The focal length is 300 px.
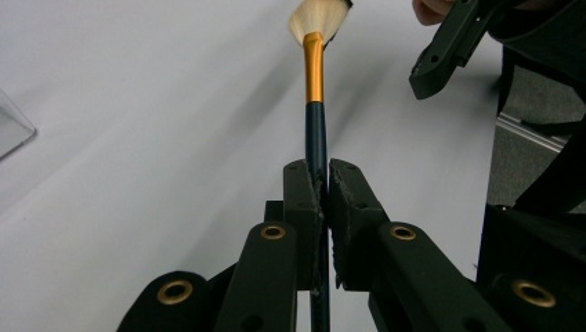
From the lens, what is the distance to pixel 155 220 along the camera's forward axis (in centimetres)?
18.9

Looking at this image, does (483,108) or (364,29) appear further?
(364,29)

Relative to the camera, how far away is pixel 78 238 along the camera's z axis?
17.7 centimetres

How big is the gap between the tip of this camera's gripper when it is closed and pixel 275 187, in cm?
10.1

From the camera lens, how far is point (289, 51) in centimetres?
29.2

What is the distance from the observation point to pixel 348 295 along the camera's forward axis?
181 millimetres

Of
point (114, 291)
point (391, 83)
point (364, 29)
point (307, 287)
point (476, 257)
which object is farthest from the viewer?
point (364, 29)

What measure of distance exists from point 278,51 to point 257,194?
0.505 feet

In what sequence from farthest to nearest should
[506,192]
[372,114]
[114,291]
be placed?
1. [506,192]
2. [372,114]
3. [114,291]

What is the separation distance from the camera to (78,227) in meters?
0.180

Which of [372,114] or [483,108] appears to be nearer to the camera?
[372,114]

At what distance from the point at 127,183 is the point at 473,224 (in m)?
0.245

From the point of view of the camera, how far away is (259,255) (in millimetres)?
64

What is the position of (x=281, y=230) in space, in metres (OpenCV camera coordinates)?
(-0.003, 0.015, 0.072)

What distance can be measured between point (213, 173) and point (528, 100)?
151.3cm

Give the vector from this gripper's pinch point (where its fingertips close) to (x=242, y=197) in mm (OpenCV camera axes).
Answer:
(-44, 14, 92)

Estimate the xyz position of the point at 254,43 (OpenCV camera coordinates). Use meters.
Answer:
(-0.037, -0.120, 0.292)

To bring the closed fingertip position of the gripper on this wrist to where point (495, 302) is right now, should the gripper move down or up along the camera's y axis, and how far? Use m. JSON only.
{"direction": "down", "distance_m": 0.018}

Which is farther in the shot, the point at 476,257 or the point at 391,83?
the point at 391,83

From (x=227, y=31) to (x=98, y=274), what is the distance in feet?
0.780

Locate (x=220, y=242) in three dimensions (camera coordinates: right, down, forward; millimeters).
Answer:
(-45, 48, 187)

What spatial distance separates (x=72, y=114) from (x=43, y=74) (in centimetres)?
5.2

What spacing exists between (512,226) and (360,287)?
13.03 inches

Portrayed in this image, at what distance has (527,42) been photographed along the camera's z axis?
22.6 cm

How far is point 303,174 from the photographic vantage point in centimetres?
9.3

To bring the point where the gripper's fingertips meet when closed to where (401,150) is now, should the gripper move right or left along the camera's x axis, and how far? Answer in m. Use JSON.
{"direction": "right", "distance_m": 0.080}

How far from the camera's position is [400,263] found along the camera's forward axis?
0.198 ft
